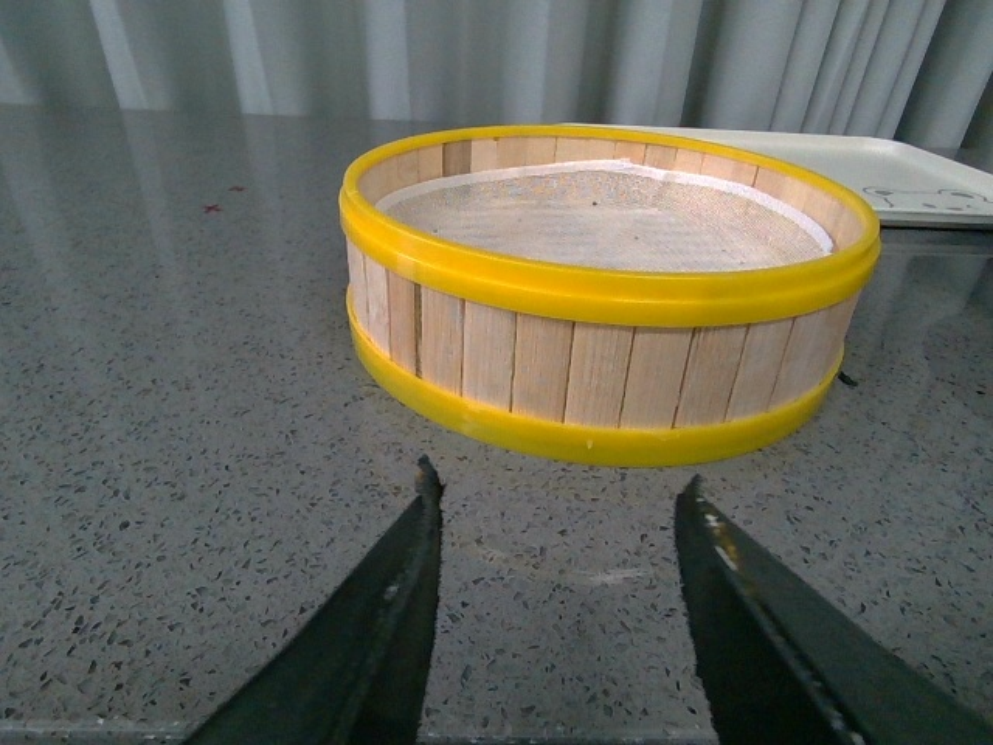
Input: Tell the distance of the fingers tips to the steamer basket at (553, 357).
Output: 0.09 metres from the fingertips.
